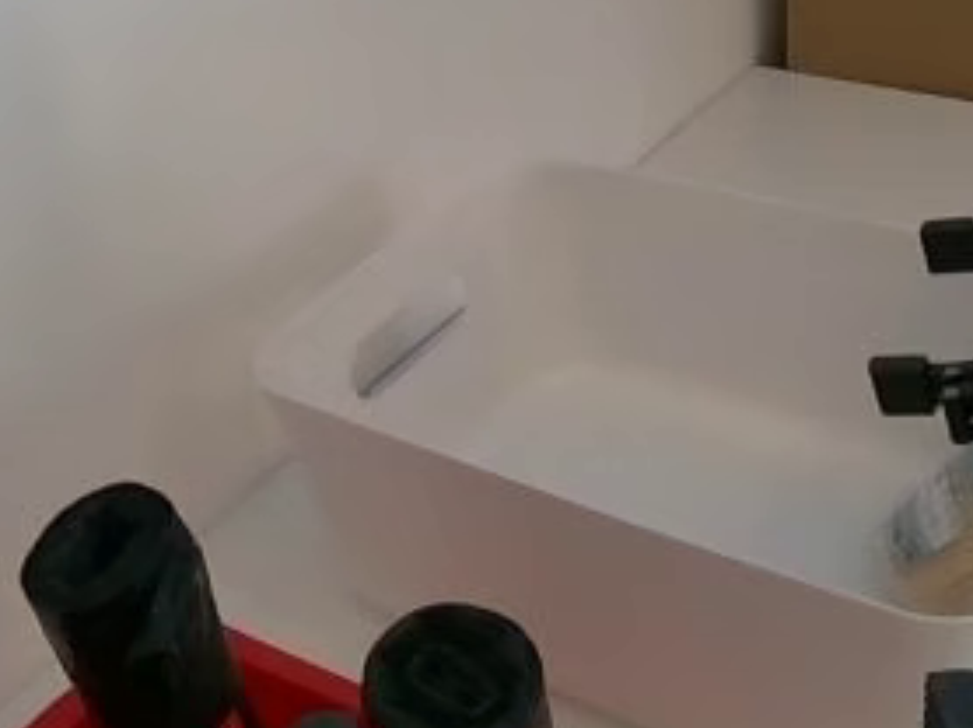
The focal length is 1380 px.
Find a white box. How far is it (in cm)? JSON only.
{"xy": [575, 411], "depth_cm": 64.8}
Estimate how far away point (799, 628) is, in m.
0.41
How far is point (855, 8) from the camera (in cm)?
91.0
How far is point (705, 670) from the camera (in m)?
0.45
